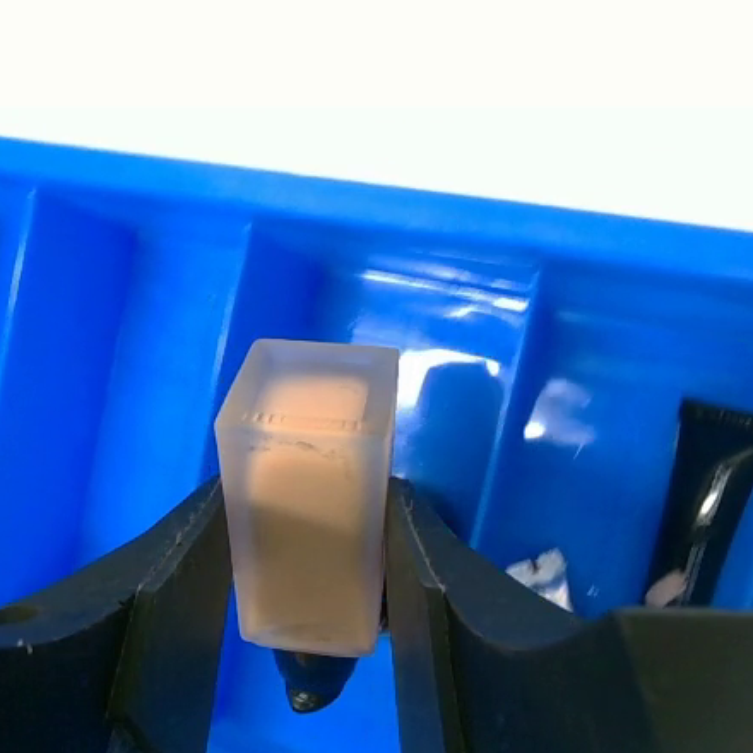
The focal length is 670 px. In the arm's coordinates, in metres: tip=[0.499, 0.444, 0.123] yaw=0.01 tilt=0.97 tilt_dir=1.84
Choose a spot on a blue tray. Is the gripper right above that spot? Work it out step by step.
Blue tray: at (17, 324)
Going straight down, the gripper lands at: (308, 492)
Offset right in the image: about -0.122 m
Offset up in the image: about 0.050 m
Image right, in the arm's axes = (cos(yaw), sin(yaw)) = (cos(0.01), sin(0.01)) = (1.000, 0.010)
Image up, in the arm's axes = (-sin(yaw), cos(yaw)) = (-0.010, 1.000)
Move = offset right * image right + offset up * image up = -0.122 * (1.000, 0.010) + 0.050 * (-0.010, 1.000) = (-0.122, 0.049) m
New position = tip + move = (0.499, 0.444) + (-0.122, 0.049) = (0.377, 0.493) m
Distance to move = sqrt((-0.122)^2 + 0.049^2) = 0.131 m
Lined up (within 0.02 m)? 0.131 >= 0.02, so no
